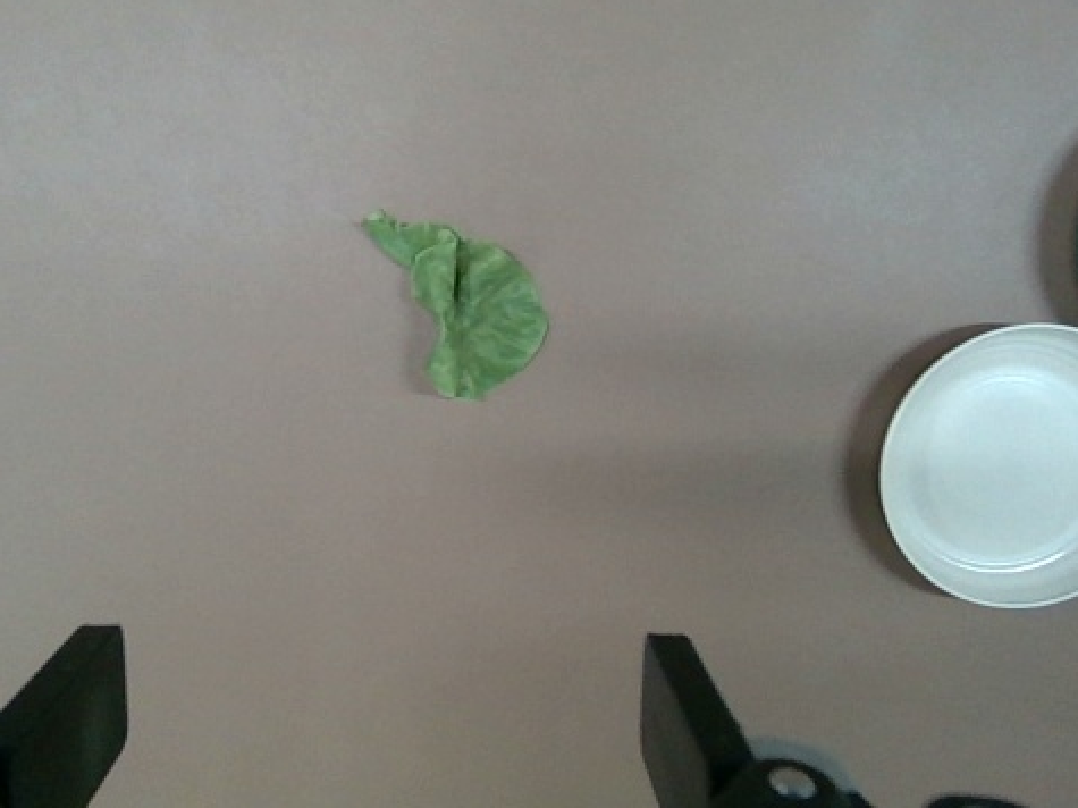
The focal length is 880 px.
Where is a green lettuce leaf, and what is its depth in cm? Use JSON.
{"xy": [482, 296], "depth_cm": 59.8}
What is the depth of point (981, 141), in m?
0.588
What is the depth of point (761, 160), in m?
0.592
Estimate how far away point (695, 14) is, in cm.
57.9
